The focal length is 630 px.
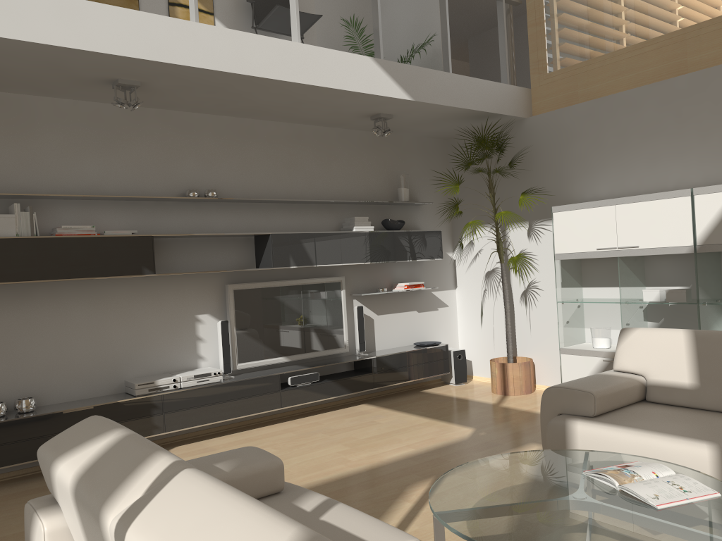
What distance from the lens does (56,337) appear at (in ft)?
15.0

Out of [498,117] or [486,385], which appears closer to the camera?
[498,117]

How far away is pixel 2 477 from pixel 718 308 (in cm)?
535

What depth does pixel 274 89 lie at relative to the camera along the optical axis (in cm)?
473

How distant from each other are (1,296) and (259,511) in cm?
387

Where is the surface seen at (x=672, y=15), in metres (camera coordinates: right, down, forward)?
(2.55, -2.09, 5.12)

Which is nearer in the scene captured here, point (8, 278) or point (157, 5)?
point (8, 278)

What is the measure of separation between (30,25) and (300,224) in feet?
9.30

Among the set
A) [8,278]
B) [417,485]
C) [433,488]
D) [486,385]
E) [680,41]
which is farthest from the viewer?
[486,385]

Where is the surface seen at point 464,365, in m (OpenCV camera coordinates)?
(1.10, 1.02, 6.65)

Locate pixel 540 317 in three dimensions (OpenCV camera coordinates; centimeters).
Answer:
(177, 46, 618)

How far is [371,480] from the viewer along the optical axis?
3.86m

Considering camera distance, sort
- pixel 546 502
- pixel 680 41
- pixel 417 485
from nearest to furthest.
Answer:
pixel 546 502 → pixel 417 485 → pixel 680 41

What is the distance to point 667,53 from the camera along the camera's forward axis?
17.0 ft

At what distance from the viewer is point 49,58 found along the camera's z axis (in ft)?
12.5

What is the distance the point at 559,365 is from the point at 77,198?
14.7ft

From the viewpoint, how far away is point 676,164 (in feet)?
16.6

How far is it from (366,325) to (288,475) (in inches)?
95.4

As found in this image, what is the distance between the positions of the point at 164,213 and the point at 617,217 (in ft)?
12.0

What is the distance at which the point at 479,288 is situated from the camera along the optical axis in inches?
267

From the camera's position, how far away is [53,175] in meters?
4.58

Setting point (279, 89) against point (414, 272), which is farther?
point (414, 272)

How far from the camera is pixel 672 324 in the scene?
203 inches
